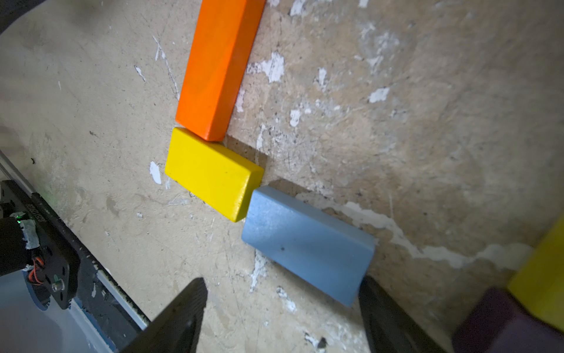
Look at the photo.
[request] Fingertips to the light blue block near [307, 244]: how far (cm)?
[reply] 2.5 cm, roughly.
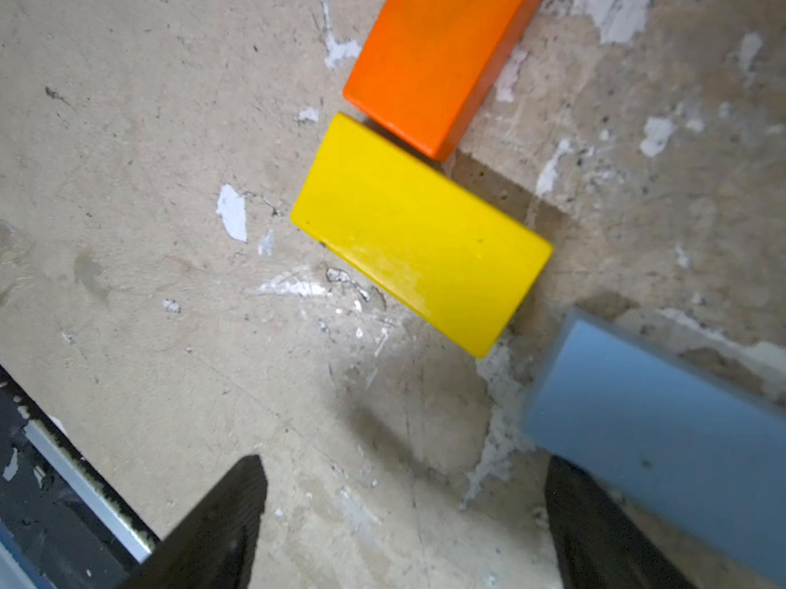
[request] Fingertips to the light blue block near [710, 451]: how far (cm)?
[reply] 6.6 cm, roughly.
